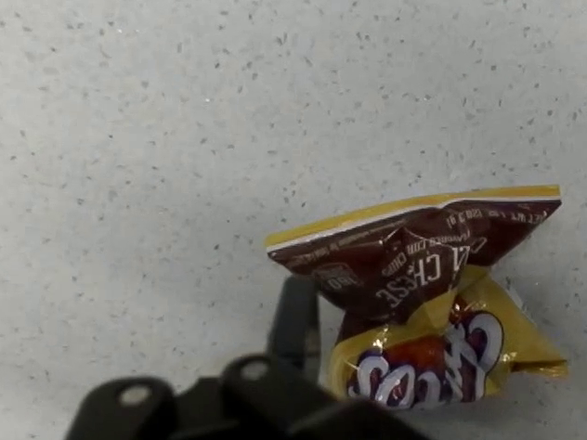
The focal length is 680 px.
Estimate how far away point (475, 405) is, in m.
0.357
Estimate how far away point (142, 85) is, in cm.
30.1
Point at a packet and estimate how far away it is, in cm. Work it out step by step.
Position in the image: (414, 268)
Endpoints: (410, 198), (434, 404)
Size in the image = √((434 - 410)² + (404 - 198)²) = 207 px
Physical size ≈ 8.6 cm
Distance = focal length × physical size / size in the image = 680 × 8.6 / 207 = 28.3 cm
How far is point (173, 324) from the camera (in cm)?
33.2
